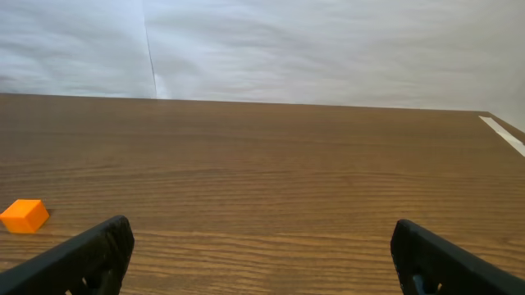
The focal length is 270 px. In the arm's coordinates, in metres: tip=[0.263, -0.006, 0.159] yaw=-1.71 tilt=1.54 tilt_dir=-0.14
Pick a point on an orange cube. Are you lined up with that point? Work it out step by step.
Orange cube: pixel (24, 216)
Where the gripper would land if it went straight down: below the image
Gap right in the image ≈ -0.252 m
Gap up in the image ≈ 0.136 m
Image right, in the arm's axes = (cos(yaw), sin(yaw)) = (cos(-1.71), sin(-1.71)) = (-0.139, -0.990)
Image up, in the arm's axes = (-sin(yaw), cos(yaw)) = (0.990, -0.139)
Move = gap right × image right + gap up × image up = -0.252 × (-0.139, -0.990) + 0.136 × (0.990, -0.139) = (0.170, 0.231) m
Goal = tip + move = (0.263, -0.006) + (0.170, 0.231) = (0.433, 0.225) m
Length of the move = √(0.170² + 0.231²) = 0.287 m
Lined up (within 0.02 m)? 0.287 ≥ 0.02, so no
